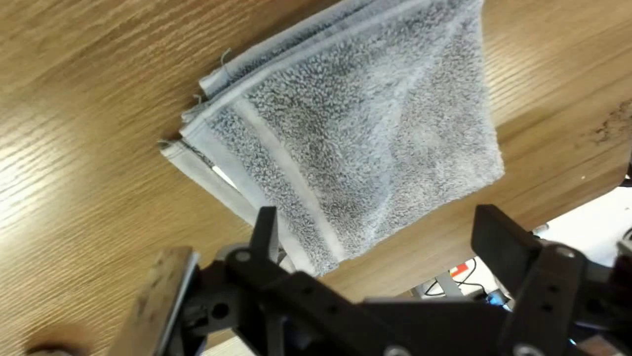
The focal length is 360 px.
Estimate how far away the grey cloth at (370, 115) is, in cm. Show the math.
Physical size ≈ 16.3 cm
Endpoints: (237, 189), (481, 55)
Apparent size = √((481 - 237)² + (189 - 55)²) = 278 px
Distance from the camera = focal length · physical size / apparent size = 360 · 16.3 / 278 = 21.1 cm
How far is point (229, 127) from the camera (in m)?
0.196
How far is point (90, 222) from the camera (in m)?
0.219
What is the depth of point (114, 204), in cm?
21.5
